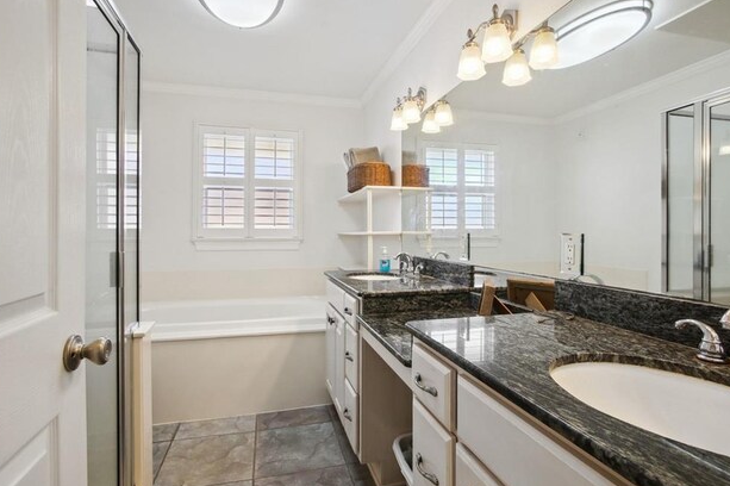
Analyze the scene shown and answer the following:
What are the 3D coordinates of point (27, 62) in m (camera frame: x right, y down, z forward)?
(-0.53, -0.28, 0.53)

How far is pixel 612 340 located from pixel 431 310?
84 centimetres

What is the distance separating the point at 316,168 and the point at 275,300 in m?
1.36

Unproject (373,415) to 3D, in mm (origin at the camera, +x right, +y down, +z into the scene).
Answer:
(39, 810, 1603)

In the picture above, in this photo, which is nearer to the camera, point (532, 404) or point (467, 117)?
point (532, 404)

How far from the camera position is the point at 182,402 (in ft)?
7.10

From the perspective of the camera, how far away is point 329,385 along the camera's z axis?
88.5 inches

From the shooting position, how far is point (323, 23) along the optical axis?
6.97ft

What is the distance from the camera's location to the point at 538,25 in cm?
128

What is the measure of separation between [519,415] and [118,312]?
4.26 feet

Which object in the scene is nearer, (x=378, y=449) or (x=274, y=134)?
(x=378, y=449)

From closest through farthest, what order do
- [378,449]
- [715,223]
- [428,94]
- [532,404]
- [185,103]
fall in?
1. [532,404]
2. [715,223]
3. [378,449]
4. [428,94]
5. [185,103]

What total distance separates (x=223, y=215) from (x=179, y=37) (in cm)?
145

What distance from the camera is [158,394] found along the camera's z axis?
2134 millimetres

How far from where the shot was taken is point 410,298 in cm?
166

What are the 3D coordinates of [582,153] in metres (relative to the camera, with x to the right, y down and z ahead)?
(0.76, -0.31, 1.17)

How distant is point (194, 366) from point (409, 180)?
1898 millimetres

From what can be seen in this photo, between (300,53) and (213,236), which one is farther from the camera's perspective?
(213,236)

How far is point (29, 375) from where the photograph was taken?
521 millimetres

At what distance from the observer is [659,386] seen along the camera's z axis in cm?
71

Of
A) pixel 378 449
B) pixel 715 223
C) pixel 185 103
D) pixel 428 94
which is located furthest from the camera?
pixel 185 103

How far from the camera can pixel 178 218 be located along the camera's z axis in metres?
3.09

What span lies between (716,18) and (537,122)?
1.88 ft
